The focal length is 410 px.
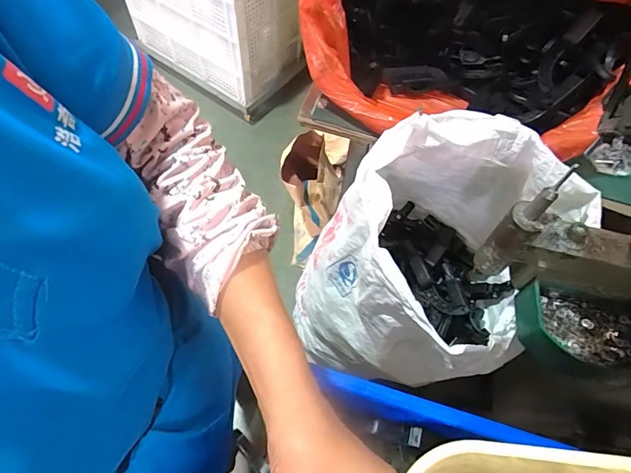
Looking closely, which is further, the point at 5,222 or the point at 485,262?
the point at 485,262

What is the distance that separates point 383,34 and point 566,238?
0.46 meters

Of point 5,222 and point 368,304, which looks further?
point 368,304

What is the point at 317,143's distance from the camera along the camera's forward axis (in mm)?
1201

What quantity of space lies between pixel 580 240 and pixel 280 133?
1.47m

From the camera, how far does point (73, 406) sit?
195mm

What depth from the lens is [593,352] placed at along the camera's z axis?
0.45m

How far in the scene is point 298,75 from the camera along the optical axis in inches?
60.99

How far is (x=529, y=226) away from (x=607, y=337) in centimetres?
17.3

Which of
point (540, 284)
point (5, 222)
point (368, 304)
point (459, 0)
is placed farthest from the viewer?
point (459, 0)

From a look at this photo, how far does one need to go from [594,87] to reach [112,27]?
2.089ft

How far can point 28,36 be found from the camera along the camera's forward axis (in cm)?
19.7

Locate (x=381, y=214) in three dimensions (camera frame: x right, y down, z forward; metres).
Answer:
(0.082, -0.028, 0.506)

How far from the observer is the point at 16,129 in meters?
0.18

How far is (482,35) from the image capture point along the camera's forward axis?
2.154 feet

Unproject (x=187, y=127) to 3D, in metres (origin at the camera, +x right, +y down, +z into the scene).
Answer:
(-0.093, -0.080, 0.296)

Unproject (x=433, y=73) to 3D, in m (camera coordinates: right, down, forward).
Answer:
(0.207, -0.287, 0.716)

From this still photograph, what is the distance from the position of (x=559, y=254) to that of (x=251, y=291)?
329 mm

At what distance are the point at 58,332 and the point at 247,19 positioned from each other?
4.315ft

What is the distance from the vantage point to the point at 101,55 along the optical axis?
238 mm

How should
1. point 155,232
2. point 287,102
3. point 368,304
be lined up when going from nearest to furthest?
1. point 155,232
2. point 368,304
3. point 287,102

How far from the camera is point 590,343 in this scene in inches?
18.00

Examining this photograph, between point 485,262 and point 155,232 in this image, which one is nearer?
point 155,232
